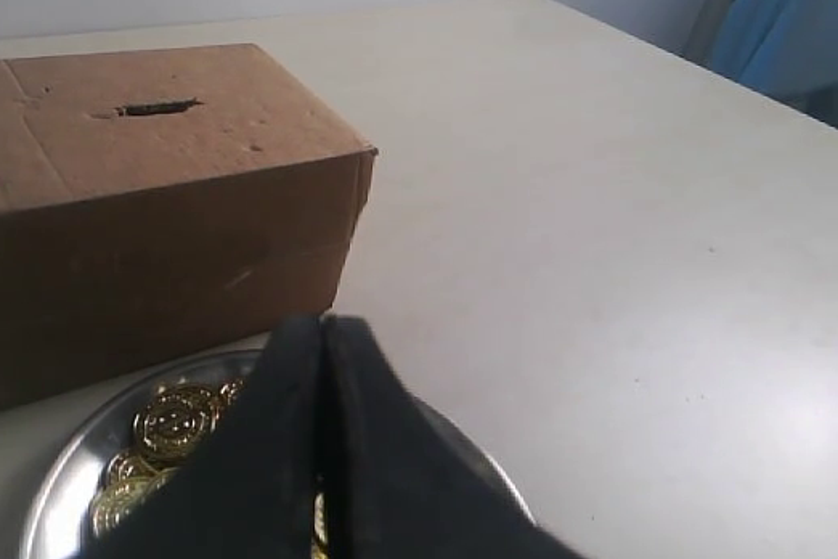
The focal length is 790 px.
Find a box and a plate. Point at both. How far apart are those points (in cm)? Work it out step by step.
Box: at (126, 211), depth ~ 32.5 cm
Plate: at (55, 535), depth ~ 29.3 cm
Offset across the image ~ 11.8 cm
Depth offset = 32.5 - 29.3 = 3.2 cm
Total distance = sqrt(offset across the image**2 + depth offset**2) = sqrt(11.8**2 + 3.2**2) = 12.2 cm
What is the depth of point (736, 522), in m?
0.363
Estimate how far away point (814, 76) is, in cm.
158.2
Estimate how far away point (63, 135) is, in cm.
35.0
